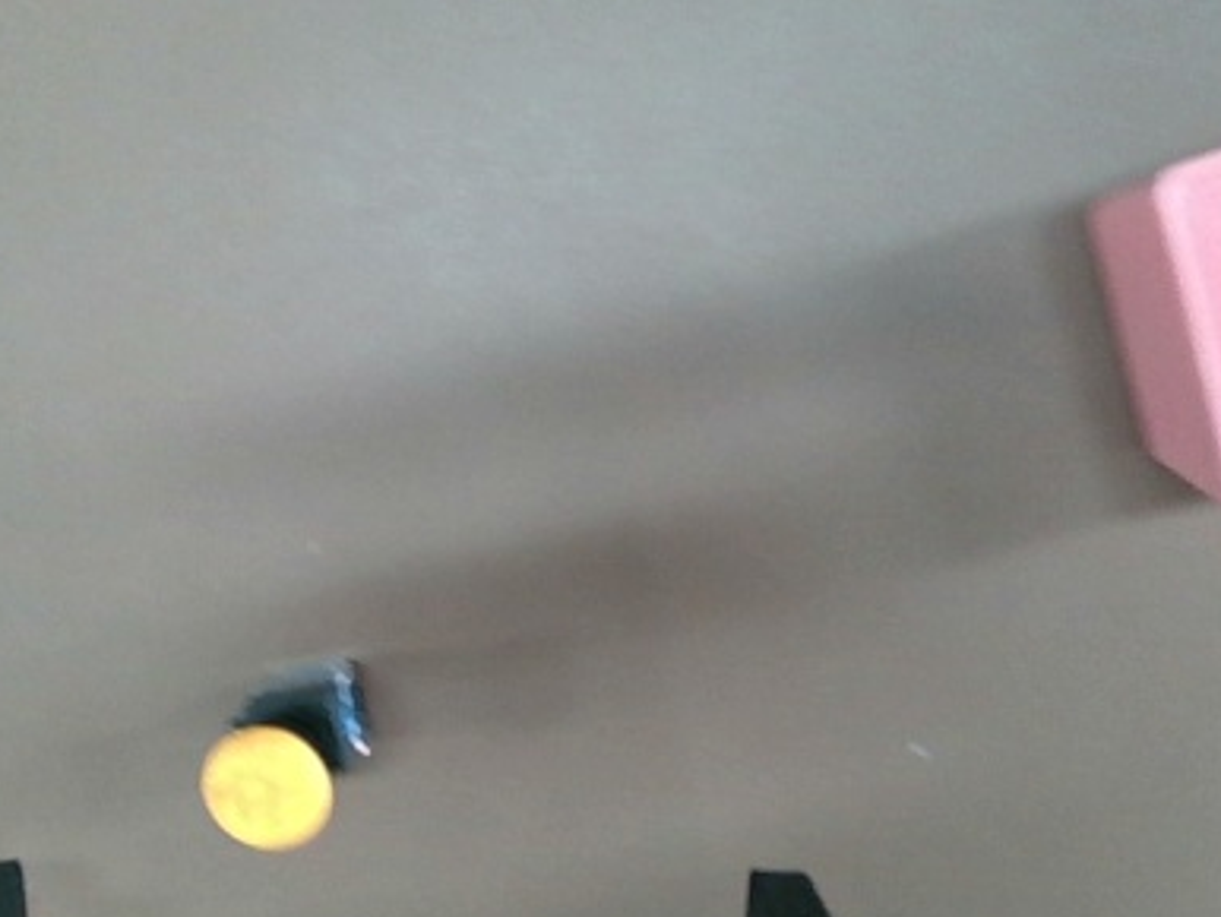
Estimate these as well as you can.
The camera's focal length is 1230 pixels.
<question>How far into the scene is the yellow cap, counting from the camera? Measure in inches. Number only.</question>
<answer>15</answer>
